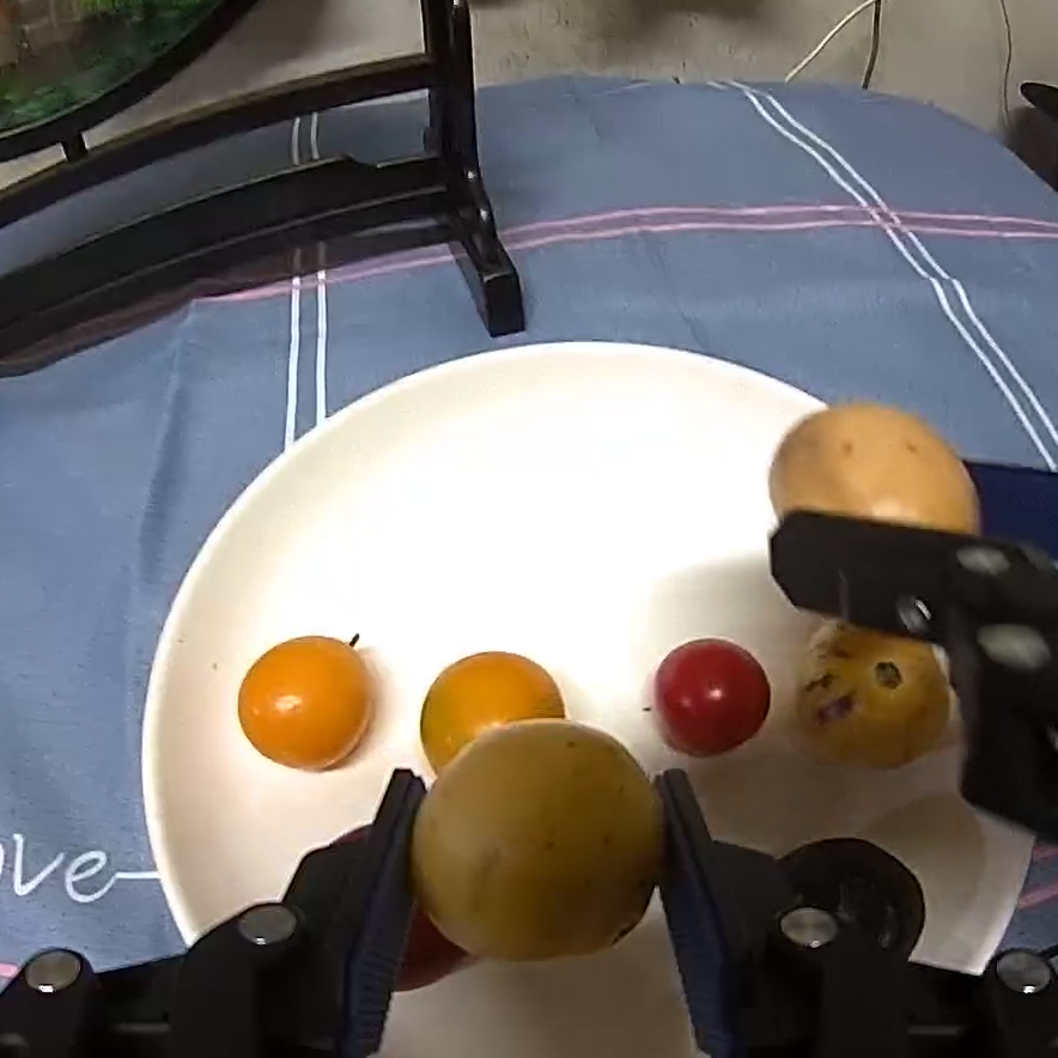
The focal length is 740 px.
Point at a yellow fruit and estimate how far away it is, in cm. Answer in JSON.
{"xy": [539, 840], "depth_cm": 9.2}
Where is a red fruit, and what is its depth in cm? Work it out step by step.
Pixel: (710, 697)
Endpoints: (655, 718), (765, 674)
Apparent span = √((765 − 655)² + (718 − 674)²) = 118 px
True span ≈ 3.2 cm
Distance = focal length × true span ÷ apparent span = 740 × 3.2 ÷ 118 = 20.1 cm
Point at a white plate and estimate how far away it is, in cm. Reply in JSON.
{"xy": [488, 463], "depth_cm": 24.8}
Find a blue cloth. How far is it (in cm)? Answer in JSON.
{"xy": [776, 224], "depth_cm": 32.9}
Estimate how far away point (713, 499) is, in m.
0.241
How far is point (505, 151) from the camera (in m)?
0.380
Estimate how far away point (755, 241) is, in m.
0.323
